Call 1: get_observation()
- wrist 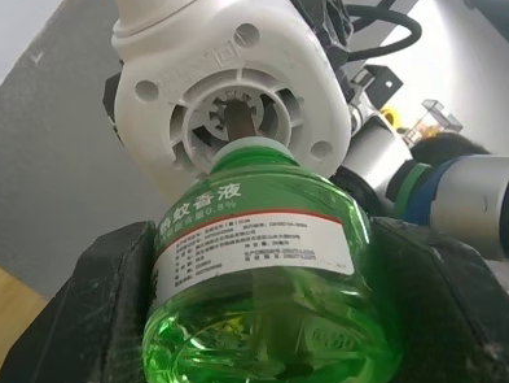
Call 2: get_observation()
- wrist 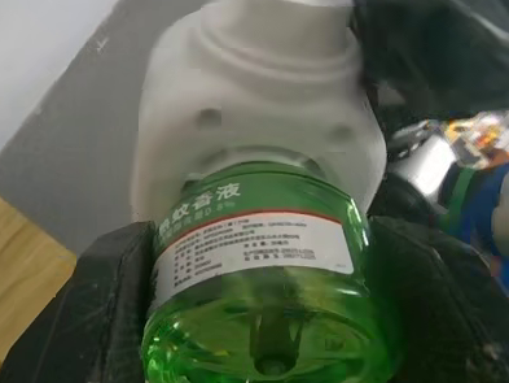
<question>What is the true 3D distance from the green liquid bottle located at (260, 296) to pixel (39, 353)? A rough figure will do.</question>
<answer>3 centimetres.</answer>
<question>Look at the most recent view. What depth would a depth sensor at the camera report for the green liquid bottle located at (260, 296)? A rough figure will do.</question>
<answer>7 centimetres.</answer>
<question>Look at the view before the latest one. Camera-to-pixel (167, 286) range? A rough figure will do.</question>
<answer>8 centimetres.</answer>
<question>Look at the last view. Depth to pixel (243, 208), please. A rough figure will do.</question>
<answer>8 centimetres.</answer>
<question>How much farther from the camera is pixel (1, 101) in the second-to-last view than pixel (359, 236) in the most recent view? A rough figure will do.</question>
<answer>57 centimetres.</answer>
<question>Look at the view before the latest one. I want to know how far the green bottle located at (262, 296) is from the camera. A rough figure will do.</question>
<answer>7 centimetres.</answer>
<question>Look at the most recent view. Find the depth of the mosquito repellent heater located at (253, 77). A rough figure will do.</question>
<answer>10 centimetres.</answer>
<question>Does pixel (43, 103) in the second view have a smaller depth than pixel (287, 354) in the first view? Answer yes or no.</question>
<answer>No.</answer>
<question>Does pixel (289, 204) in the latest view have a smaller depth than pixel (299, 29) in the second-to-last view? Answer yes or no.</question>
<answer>Yes.</answer>
